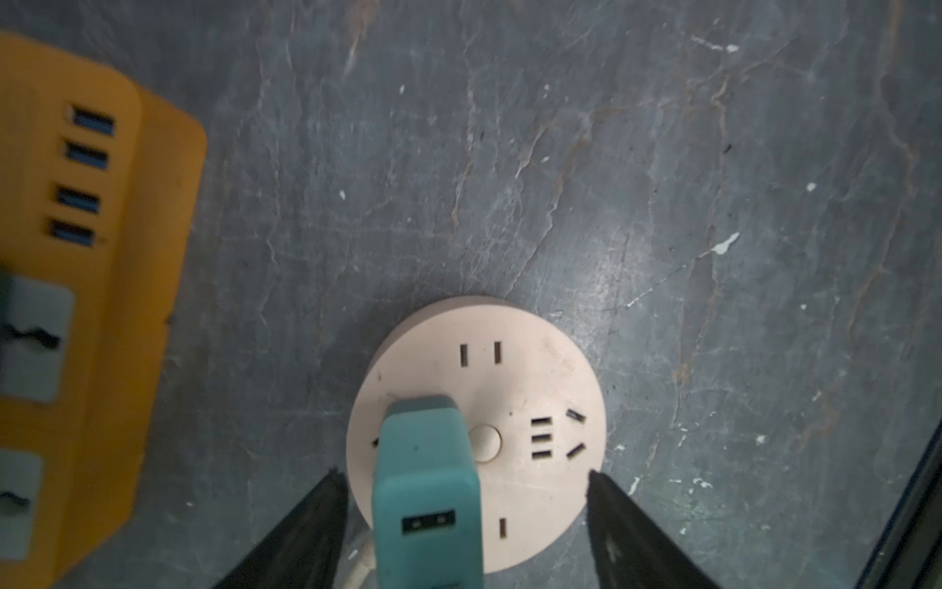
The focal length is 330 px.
Would the gripper still be short of the round socket after advancing 23 mm in the direction it points?
a. No
b. Yes
b. Yes

Tell me the horizontal and vertical moves to align the end effector with the round socket.
a. right 27 mm and up 3 mm
b. left 27 mm and up 3 mm
a. right 27 mm and up 3 mm

Could you work out how far sideways the hand has to go to line up with the teal plug (mm)?
left 9 mm

